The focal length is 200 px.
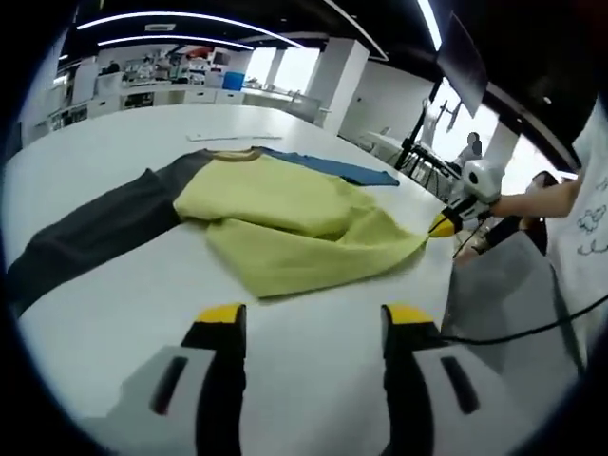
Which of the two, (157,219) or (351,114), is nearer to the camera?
(157,219)

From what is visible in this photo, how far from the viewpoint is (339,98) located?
12.966 feet

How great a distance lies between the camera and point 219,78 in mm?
2011

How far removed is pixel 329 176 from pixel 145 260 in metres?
0.373

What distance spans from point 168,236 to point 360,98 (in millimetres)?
5712

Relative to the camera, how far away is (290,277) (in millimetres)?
179

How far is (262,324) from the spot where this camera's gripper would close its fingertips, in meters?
0.056

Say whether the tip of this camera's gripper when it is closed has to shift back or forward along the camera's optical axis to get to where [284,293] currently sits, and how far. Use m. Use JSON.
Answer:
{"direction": "forward", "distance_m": 0.047}

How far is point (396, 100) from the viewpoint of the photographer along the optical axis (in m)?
4.080

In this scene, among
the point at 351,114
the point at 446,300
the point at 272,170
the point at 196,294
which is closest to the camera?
the point at 196,294

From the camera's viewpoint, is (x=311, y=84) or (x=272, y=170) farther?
(x=311, y=84)

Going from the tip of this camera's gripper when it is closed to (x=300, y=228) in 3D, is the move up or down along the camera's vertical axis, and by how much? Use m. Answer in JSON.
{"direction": "up", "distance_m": 0.043}

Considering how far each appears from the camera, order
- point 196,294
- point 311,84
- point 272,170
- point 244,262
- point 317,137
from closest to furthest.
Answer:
point 196,294 < point 244,262 < point 272,170 < point 317,137 < point 311,84

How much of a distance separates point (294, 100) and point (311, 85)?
228.3 centimetres

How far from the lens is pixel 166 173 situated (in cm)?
24.5

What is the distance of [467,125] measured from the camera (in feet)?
8.973

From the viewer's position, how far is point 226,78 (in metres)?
1.959

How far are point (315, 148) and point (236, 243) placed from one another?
19.75 inches

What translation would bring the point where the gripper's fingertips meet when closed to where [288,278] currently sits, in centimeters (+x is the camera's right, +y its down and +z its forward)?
(-1.9, 0.1, 5.3)

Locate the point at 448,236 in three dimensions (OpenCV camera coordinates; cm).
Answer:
(24.6, 2.5, 29.9)

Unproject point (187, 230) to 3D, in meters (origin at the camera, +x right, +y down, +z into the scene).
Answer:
(-0.138, 0.009, 0.192)

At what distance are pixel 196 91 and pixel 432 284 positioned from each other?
2.521 m

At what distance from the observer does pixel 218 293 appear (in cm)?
15.3

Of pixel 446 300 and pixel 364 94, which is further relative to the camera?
pixel 364 94

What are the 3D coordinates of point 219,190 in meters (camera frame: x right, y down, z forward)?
(-0.126, -0.043, 0.252)

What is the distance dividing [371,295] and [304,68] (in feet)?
20.746

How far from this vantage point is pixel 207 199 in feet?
0.709
